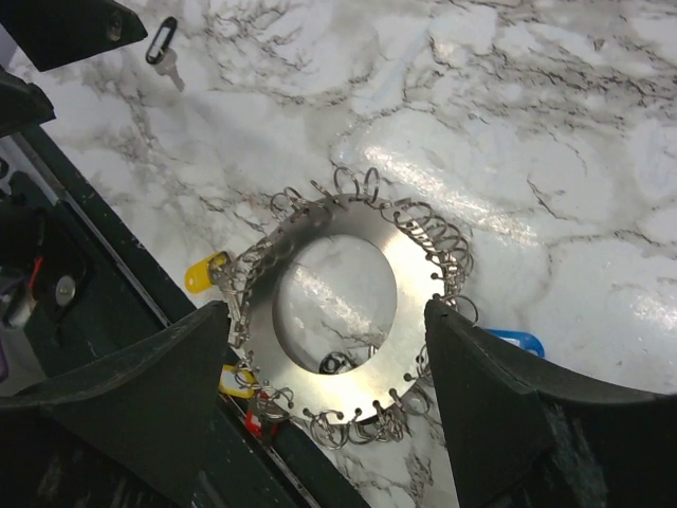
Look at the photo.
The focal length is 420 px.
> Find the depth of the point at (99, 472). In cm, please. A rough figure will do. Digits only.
7
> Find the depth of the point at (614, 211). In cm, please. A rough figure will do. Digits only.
20
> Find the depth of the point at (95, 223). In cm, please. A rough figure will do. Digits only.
40
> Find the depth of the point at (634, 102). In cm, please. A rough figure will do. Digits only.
20
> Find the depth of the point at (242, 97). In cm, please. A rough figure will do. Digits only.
33
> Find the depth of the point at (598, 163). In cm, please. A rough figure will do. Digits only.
21
